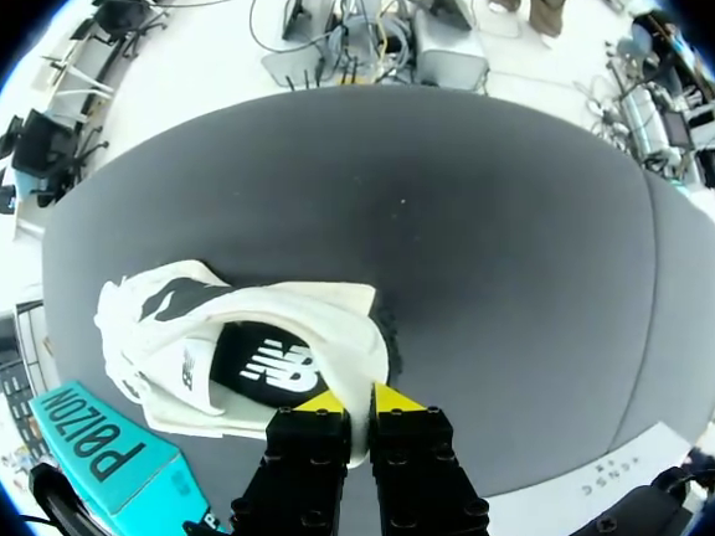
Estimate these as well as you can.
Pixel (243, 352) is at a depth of 0.15 m.
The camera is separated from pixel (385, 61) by 0.73 m.
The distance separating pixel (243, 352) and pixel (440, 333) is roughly 0.14 m.
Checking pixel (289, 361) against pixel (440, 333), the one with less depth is pixel (289, 361).
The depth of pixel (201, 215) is 0.20 m.
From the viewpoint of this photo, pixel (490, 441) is 0.18 m away.
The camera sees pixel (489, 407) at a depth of 0.18 m.
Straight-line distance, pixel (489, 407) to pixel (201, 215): 0.30 m.
